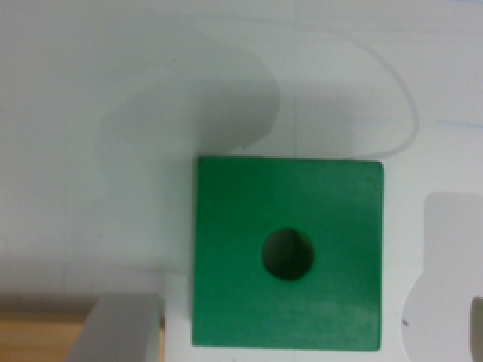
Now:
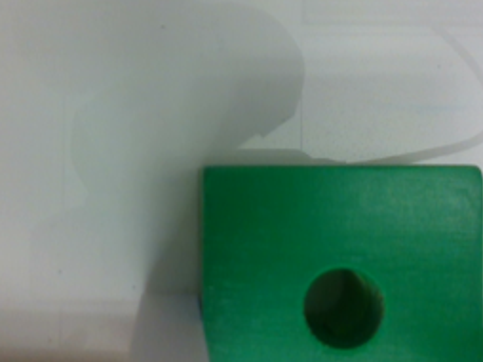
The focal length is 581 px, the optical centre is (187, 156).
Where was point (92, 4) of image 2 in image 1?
[122, 44]
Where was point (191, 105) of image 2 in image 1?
[193, 117]
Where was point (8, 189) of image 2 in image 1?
[62, 176]
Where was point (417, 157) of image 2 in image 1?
[355, 154]
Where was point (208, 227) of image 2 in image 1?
[205, 200]
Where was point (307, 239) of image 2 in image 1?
[271, 208]
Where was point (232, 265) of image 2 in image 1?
[222, 226]
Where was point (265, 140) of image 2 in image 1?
[246, 141]
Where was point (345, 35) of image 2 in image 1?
[303, 66]
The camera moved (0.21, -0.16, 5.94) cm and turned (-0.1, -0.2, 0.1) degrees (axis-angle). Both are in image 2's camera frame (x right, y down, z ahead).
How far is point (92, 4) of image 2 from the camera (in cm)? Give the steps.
In image 1: (122, 44)
Lens distortion: small
With the camera's turn undone = (122, 44) rotated by (0.1, 0.2, -0.1) degrees = (124, 43)
Shift in y = 43 − 4 = 39 px
Pixels from centre = 43 − 156 = -113 px
Depth = (focal length × move down − pixels from centre × move ahead) / shift = (581 × (-0.16) − (-113) × 5.94) / 39 = (-92.96 − (-671.22)) / 39 = 578.26 / 39 = 14.8 cm
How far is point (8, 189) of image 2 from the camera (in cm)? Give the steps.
In image 1: (62, 176)
Lens distortion: small
With the camera's turn undone = (62, 176) rotated by (0.1, 0.2, -0.1) degrees = (64, 175)
Shift in x = 64 − 8 = 56 px
Pixels from centre = 64 − 187 = -123 px
Depth = (focal length × move right − pixels from centre × move ahead) / shift = (581 × 0.21 − (-123) × 5.94) / 56 = (122.01 − (-730.62)) / 56 = 852.63 / 56 = 15.2 cm
